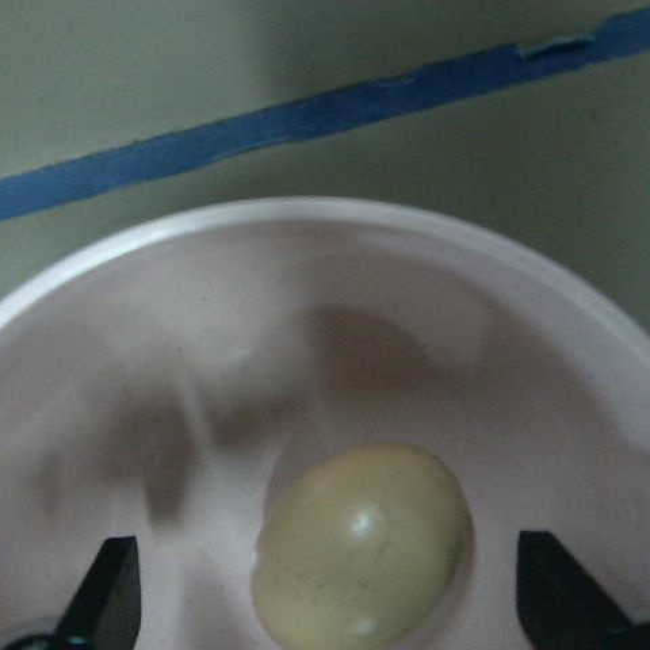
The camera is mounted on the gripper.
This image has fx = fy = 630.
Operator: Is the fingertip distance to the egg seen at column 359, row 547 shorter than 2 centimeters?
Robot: no
